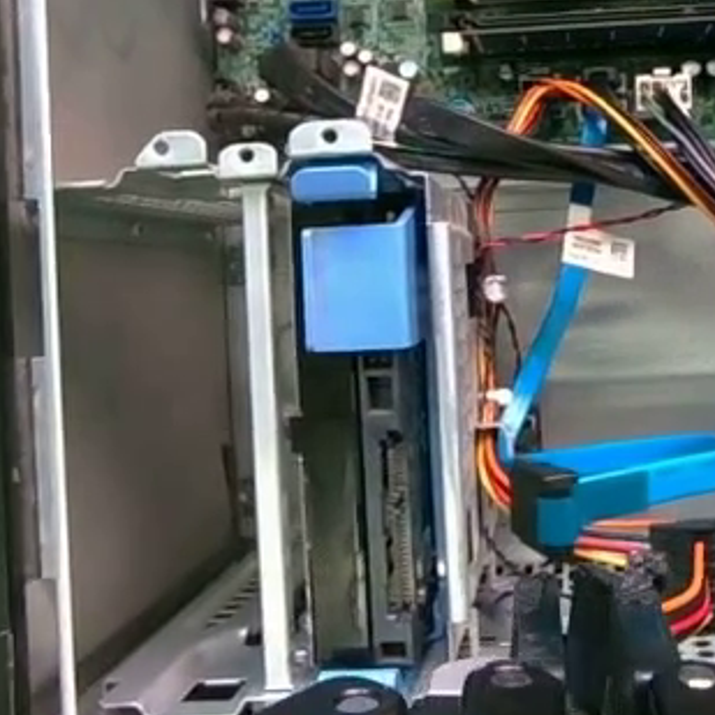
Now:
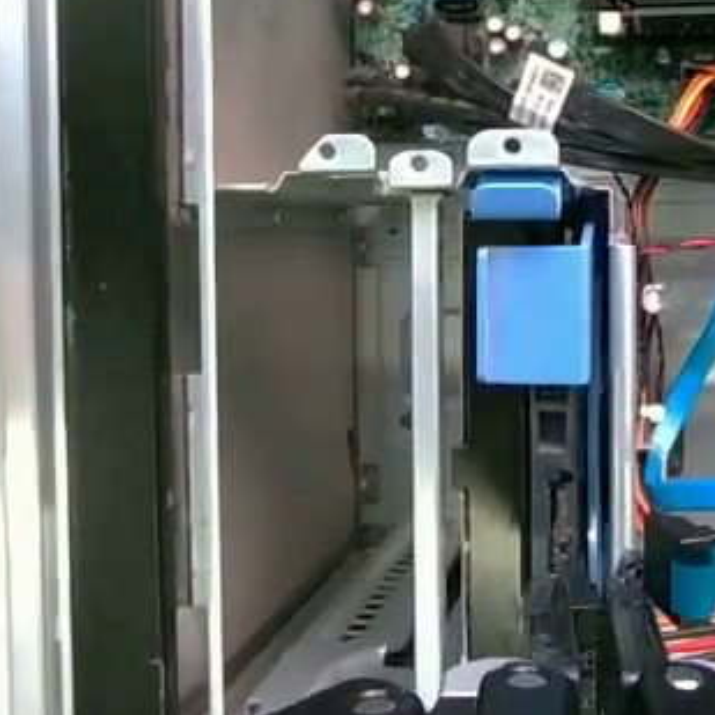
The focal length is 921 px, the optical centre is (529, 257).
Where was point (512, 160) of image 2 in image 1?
[330, 149]
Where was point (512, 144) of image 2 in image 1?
[329, 134]
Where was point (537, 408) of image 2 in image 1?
[366, 375]
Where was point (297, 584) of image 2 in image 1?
[167, 585]
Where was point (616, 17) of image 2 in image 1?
[458, 36]
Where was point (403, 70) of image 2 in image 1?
[263, 94]
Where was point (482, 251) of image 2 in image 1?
[306, 232]
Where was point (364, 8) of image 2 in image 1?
[223, 36]
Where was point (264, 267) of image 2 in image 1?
[124, 277]
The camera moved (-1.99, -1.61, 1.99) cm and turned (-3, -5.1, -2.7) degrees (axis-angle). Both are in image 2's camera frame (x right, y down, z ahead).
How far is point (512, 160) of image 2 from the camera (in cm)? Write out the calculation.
Match in image 1: (330, 149)
Lens distortion: small
Without the rotation = (330, 149) rotated by (3, 5.1, 2.7) degrees = (420, 94)
Parallax in x = 420 − 512 = -92 px
Pixels from centre = 420 − 529 = -109 px
Depth = (focal length × move right − pixels from centre × move ahead) ÷ parallax = (921 × (-1.99) − (-109) × 1.99) ÷ (-92) = (-1832.79 − (-216.91)) ÷ (-92) = -1615.88 ÷ (-92) = 17.6 cm
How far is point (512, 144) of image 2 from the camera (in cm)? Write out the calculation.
Match in image 1: (329, 134)
Lens distortion: small
Without the rotation = (329, 134) rotated by (3, 5.1, 2.7) degrees = (419, 79)
Parallax in x = 419 − 512 = -93 px
Pixels from centre = 419 − 529 = -110 px
Depth = (focal length × move right − pixels from centre × move ahead) ÷ parallax = (921 × (-1.99) − (-110) × 1.99) ÷ (-93) = (-1832.79 − (-218.9)) ÷ (-93) = -1613.89 ÷ (-93) = 17.4 cm
